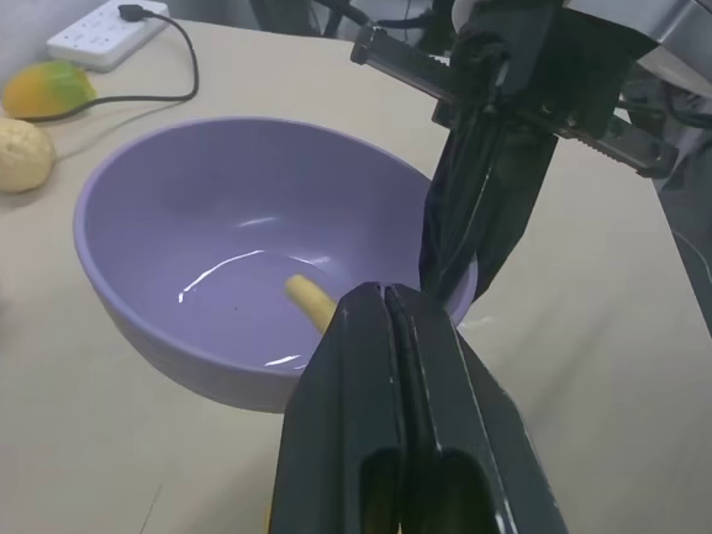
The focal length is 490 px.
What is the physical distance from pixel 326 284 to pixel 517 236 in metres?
0.08

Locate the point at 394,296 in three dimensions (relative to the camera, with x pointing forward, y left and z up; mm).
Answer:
(83, -6, -5)

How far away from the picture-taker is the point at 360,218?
0.23 metres

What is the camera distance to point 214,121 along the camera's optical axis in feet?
0.66

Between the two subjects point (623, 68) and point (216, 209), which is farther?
point (216, 209)

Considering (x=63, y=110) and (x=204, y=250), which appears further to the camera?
(x=63, y=110)

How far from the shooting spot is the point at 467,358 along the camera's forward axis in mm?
70

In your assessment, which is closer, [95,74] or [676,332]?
[676,332]

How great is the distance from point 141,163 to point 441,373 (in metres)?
0.16

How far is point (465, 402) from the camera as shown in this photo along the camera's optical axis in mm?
62

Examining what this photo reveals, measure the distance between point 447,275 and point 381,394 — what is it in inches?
3.81

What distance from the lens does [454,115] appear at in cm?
17.4

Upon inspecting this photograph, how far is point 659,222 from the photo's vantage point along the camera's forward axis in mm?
497

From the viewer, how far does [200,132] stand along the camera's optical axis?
199 millimetres

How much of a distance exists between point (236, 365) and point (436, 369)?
2.56 inches

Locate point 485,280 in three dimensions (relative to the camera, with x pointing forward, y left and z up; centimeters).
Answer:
(16.2, -4.3, -0.4)

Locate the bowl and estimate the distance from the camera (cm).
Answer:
(178, 217), 20.3 cm

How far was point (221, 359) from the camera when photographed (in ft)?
0.38
